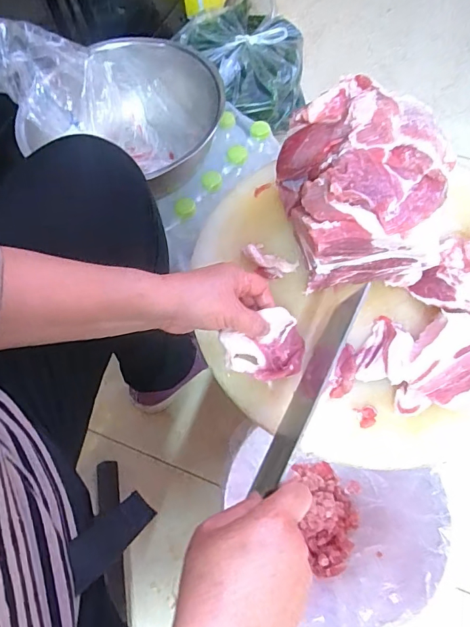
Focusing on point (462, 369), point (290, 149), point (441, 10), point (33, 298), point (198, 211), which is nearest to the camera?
point (33, 298)

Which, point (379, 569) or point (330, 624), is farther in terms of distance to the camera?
point (379, 569)

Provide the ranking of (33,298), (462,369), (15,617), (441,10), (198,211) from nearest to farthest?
(15,617)
(33,298)
(462,369)
(198,211)
(441,10)

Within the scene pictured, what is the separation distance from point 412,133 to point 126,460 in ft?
2.061

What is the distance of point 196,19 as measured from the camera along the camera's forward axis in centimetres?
100.7

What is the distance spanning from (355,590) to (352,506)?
0.165m

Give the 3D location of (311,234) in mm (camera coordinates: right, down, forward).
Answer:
(76, -78, 431)

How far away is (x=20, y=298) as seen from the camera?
337 mm

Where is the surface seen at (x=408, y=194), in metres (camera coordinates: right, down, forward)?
(0.167, -0.114, 0.420)

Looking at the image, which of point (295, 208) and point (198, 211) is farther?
point (198, 211)

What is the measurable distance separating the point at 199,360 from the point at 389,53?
95.4 cm

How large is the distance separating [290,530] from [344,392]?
0.642ft

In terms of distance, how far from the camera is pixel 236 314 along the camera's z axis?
0.388m

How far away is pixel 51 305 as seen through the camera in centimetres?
34.6

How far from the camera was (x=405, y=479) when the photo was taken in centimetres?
52.4

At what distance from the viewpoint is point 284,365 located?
1.452ft

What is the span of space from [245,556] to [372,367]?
9.73 inches

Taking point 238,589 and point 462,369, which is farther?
point 462,369

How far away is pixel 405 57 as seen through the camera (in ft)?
3.590

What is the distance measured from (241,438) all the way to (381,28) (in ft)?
3.841

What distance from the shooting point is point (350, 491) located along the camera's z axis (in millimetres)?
635

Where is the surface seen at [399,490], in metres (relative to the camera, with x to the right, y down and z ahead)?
(0.199, 0.214, 0.527)

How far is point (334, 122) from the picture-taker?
18.23 inches
